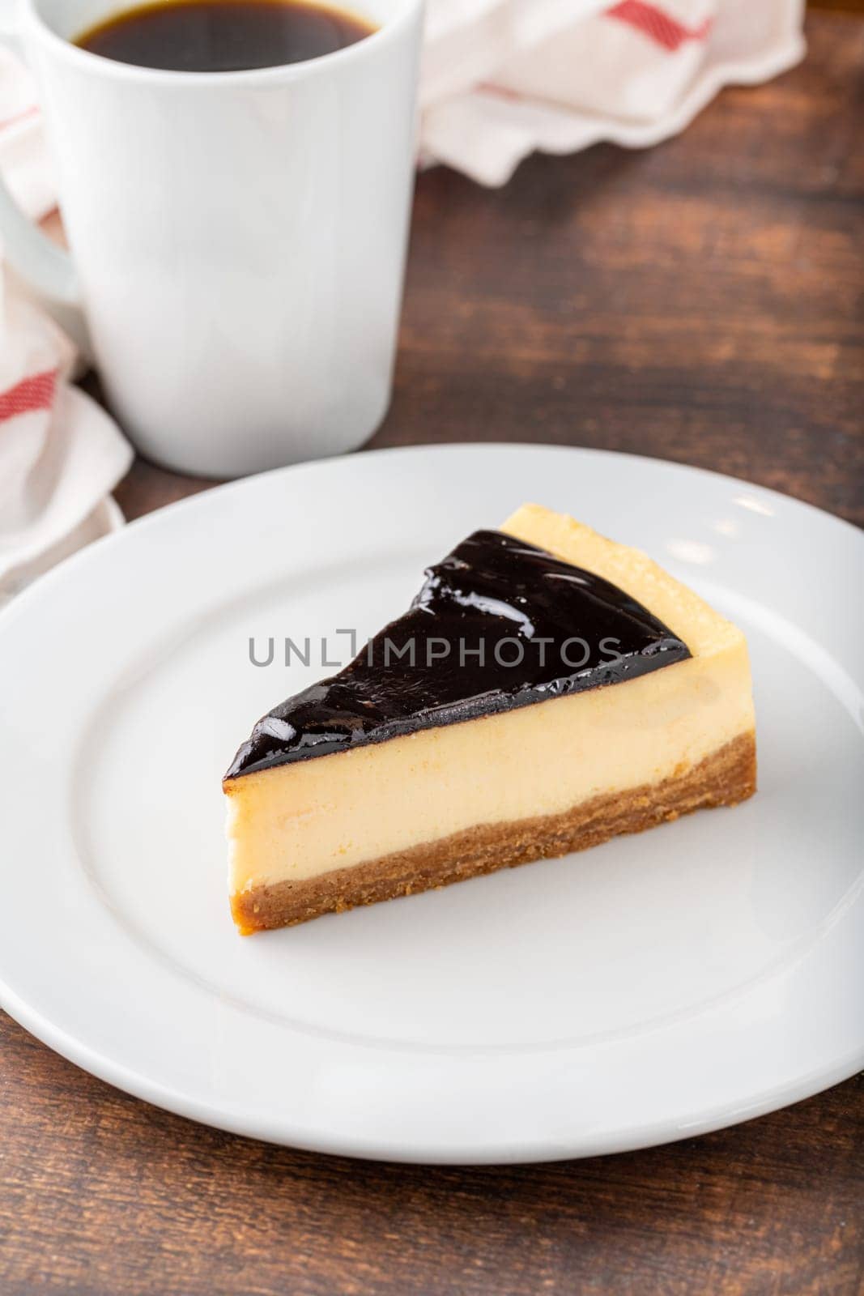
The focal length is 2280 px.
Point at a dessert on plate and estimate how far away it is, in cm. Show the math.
Position in the image: (491, 726)
Endpoints: (231, 846), (732, 625)
Size in pixels = sqrt((732 - 231)**2 + (846 - 625)**2) = 548 px
Physical size ~ 11.2 cm
Depth = focal length * physical size / size in pixels = 2280 * 11.2 / 548 = 46.6 cm
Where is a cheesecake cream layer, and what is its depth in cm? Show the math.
Position in the image: (505, 743)
Endpoints: (233, 863), (742, 638)
Size in pixels = sqrt((742 - 233)**2 + (863 - 638)**2) = 557 px
Physical size ~ 11.4 cm
Depth = focal length * physical size / size in pixels = 2280 * 11.4 / 557 = 46.7 cm
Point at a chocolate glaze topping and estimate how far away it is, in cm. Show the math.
Position in the image: (470, 652)
Endpoints: (226, 777), (630, 598)
Size in pixels = sqrt((630 - 226)**2 + (777 - 598)**2) = 442 px
Physical size ~ 8.9 cm
Depth = focal length * physical size / size in pixels = 2280 * 8.9 / 442 = 45.9 cm
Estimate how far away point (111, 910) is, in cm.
44.2
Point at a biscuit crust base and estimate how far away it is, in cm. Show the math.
Position in the image: (503, 844)
Endpoints: (235, 922), (755, 770)
Size in pixels = sqrt((755 - 235)**2 + (922 - 770)**2) = 542 px
Physical size ~ 11.2 cm
Depth = focal length * physical size / size in pixels = 2280 * 11.2 / 542 = 47.1 cm
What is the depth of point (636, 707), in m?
0.467
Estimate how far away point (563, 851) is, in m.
0.469
